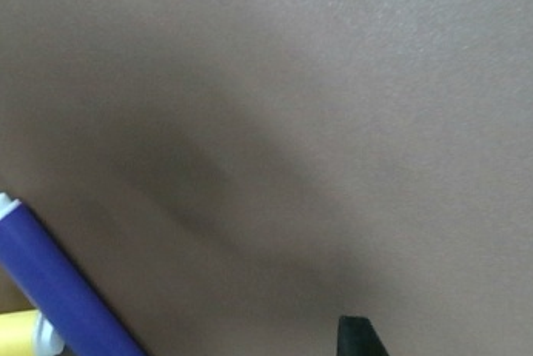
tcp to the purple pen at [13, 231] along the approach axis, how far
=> 0.7 cm.
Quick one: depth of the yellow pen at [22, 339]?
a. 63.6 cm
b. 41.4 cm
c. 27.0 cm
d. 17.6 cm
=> d
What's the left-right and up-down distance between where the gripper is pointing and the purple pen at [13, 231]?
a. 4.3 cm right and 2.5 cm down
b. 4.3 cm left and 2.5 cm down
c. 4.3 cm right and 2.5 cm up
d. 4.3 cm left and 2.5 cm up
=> d
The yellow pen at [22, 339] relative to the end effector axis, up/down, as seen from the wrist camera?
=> 0.9 cm down.
